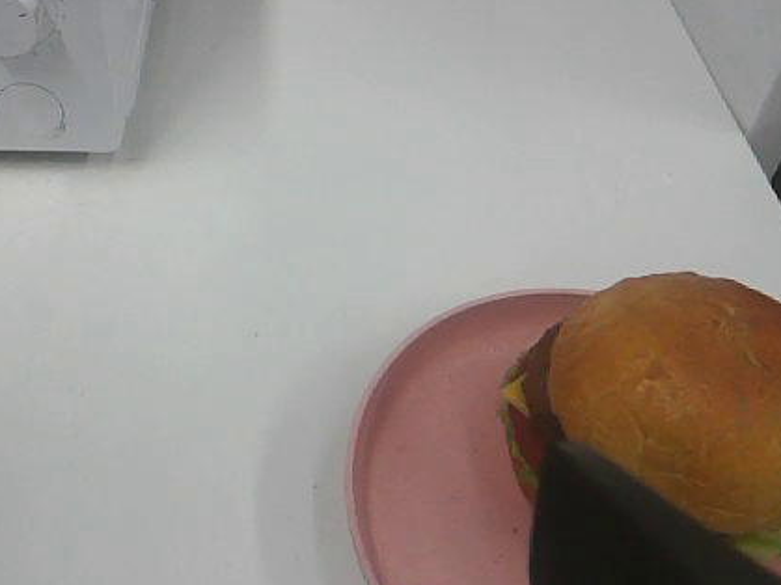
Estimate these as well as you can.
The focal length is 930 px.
What is the lateral distance, with direction, from the gripper tips to the burger at x=696, y=407?
Answer:
14 centimetres right
sideways move needed to align with the pink plate at x=425, y=537?
Answer:
7 centimetres right
Advance the TCP 30 centimetres along its approach direction: would it remain short of the pink plate at x=425, y=537?
Answer:
no
Before grasping, in my camera's picture, do I need to go up or down to point straight at the pink plate at x=425, y=537?
Answer:
down
How much does the wrist need to advance for the fingertips to be even with the burger at x=696, y=407?
Answer:
roughly 16 centimetres
